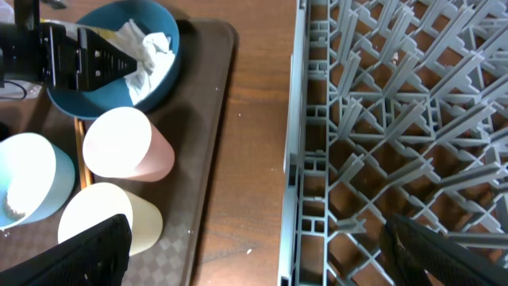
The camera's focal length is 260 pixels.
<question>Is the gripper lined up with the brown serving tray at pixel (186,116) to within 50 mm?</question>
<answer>Nope.</answer>
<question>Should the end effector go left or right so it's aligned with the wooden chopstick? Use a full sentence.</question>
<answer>With the gripper as reference, the wooden chopstick sits to the left.</answer>
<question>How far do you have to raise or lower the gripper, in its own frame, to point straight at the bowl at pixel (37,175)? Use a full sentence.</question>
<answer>The TCP, moving up or down in the gripper frame to center on the bowl at pixel (37,175), needs to go 118 mm down.</answer>
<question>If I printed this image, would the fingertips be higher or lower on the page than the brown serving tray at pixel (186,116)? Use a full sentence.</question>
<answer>The fingertips are lower in the image.</answer>
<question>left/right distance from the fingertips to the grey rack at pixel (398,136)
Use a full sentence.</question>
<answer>Lining my fingers up with the grey rack takes a sideways move of 159 mm to the right.</answer>
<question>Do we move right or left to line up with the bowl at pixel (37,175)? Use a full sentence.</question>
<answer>Measured against the claw, the bowl at pixel (37,175) lies left.</answer>
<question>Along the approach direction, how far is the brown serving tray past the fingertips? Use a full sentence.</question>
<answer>The approach-axis offset between the TCP and the brown serving tray is 269 mm.</answer>
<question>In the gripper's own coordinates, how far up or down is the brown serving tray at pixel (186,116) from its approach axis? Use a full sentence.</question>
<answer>For the arm to point straight at the brown serving tray at pixel (186,116), its up/down shift in the gripper's own frame is 46 mm down.</answer>
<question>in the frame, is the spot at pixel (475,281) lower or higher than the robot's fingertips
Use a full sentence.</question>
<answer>The spot at pixel (475,281) is lower in the frame.</answer>
